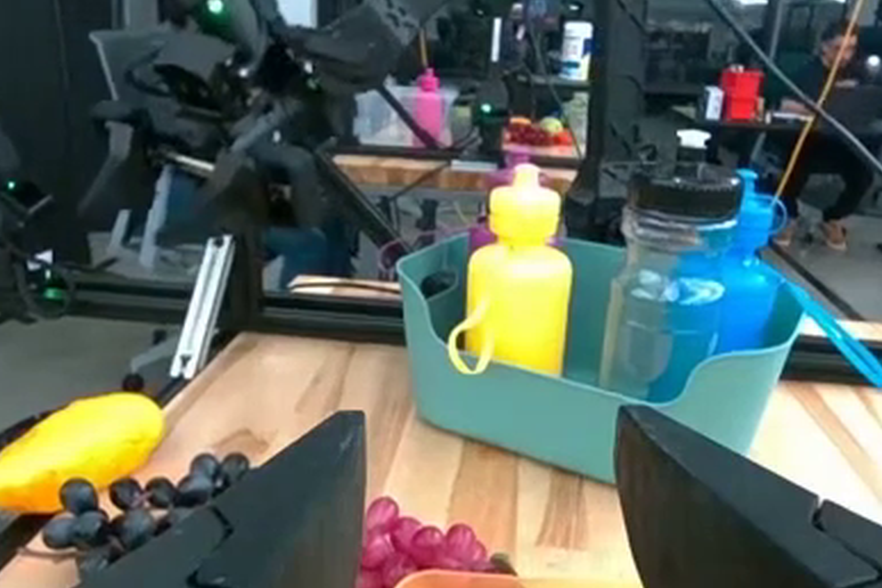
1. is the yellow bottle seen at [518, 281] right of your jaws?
Yes.
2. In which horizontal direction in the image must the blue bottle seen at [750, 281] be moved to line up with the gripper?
left
